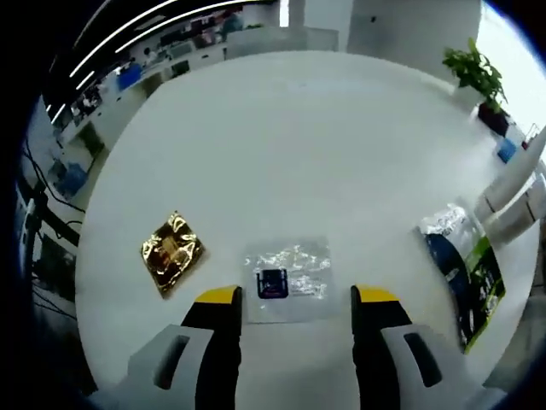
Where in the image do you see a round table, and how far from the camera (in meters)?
(290, 128), 0.220 meters

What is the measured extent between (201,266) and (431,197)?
243 mm

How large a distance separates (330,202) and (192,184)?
14.6 cm

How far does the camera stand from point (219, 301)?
87mm

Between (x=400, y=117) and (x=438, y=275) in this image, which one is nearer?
(x=438, y=275)

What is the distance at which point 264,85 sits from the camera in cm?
31.6

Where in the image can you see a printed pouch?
(465, 264)

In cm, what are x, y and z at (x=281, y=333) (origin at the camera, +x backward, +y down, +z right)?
(-10.5, 8.6, -0.7)

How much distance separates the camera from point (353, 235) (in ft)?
0.469

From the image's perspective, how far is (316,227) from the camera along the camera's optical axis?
14.7cm

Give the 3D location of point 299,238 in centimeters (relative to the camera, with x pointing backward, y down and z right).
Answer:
(-14.3, 2.2, 0.7)

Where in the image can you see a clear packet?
(287, 272)

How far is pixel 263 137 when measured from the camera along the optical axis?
212mm

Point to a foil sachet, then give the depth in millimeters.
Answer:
(171, 251), 136 millimeters

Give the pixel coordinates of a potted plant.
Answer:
(476,75)

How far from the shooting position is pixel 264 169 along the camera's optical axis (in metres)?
0.182

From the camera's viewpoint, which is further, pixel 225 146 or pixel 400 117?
pixel 400 117

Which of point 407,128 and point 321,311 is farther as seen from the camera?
point 407,128

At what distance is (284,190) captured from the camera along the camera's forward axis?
16.8 centimetres

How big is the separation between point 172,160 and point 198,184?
3.06 inches

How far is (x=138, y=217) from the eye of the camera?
0.155 m

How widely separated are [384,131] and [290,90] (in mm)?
192
